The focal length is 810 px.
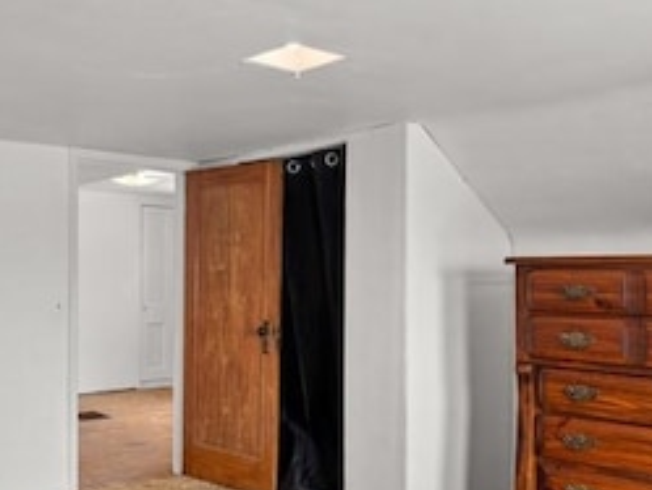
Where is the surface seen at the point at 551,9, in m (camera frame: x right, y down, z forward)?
(0.61, -0.65, 2.37)

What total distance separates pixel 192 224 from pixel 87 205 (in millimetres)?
3631

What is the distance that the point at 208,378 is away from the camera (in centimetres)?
496

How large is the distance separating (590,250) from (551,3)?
2048 mm

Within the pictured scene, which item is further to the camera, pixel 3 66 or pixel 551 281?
pixel 551 281

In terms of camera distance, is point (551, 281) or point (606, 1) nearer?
point (606, 1)

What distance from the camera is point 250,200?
15.6 ft

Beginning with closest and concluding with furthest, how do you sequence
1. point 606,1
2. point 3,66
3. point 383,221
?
point 606,1, point 3,66, point 383,221

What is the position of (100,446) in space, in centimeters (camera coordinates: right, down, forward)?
(-170, 151, 584)

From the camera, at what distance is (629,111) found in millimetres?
3321

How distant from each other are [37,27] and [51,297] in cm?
241

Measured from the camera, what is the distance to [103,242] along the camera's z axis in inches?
333

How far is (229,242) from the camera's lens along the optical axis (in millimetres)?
4864

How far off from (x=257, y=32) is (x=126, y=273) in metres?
6.49

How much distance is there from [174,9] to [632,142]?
2.07 metres

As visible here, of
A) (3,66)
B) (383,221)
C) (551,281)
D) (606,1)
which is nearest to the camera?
(606,1)

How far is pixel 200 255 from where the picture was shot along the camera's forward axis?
5047 millimetres

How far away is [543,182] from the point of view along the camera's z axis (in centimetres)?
396

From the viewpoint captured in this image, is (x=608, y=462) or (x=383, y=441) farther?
(x=383, y=441)

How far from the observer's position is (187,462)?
5071 millimetres

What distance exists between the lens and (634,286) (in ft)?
10.5

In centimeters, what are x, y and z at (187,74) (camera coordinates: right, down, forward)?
(-52, -62, 296)

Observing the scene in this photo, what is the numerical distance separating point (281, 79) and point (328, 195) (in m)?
1.36
